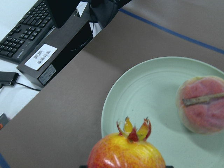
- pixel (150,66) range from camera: 30.5 centimetres
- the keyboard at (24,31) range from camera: 57.0 centimetres
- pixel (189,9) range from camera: 40.7 centimetres
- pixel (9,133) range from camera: 29.6 centimetres
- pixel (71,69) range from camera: 35.5 centimetres
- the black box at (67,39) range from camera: 45.7 centimetres
